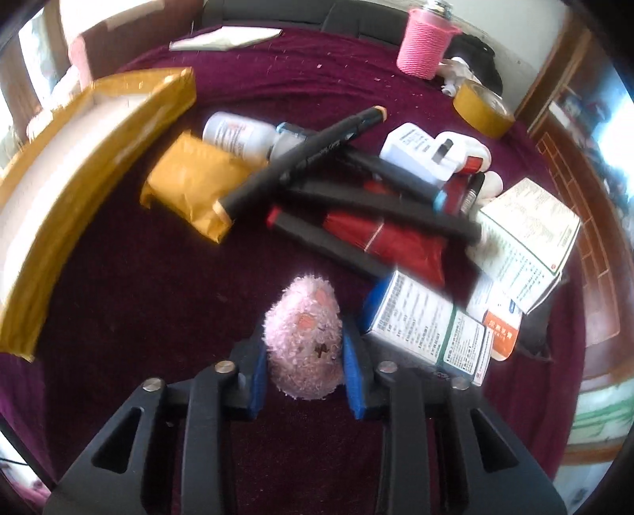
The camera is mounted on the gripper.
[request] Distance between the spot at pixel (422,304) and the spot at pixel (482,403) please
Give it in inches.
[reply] 2.3in
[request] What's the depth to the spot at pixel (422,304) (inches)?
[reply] 4.1in
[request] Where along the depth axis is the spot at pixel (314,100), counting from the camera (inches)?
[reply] 8.7in
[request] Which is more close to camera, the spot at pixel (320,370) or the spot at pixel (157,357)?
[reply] the spot at pixel (320,370)
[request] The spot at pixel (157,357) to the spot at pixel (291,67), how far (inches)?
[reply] 14.1in
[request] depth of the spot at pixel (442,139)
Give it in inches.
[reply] 5.6in
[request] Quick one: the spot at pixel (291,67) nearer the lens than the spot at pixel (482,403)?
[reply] no
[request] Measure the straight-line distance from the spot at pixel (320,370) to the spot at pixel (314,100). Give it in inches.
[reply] 10.0in
